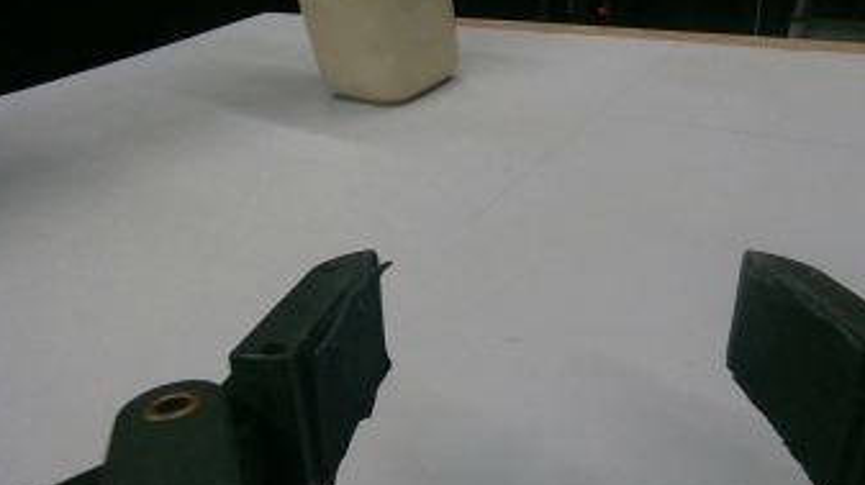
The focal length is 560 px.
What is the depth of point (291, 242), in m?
0.250
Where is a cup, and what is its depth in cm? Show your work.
Location: (378, 32)
Edges: (309, 35), (455, 35)
Size in pixels = 455 − 309 = 146 px
True size ≈ 9.6 cm
Distance from the camera = focal length × true size / size in pixels = 560 × 9.6 / 146 = 36.8 cm
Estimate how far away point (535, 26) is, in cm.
54.2
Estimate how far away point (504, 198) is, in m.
0.261
